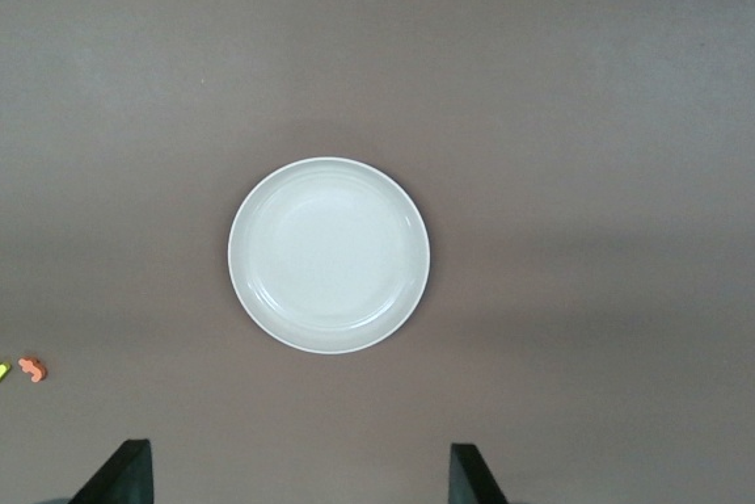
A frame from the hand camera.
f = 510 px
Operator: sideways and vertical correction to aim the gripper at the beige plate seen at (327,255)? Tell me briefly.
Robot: Roughly 0 cm right and 3 cm up.
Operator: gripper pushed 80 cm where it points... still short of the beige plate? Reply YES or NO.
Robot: NO
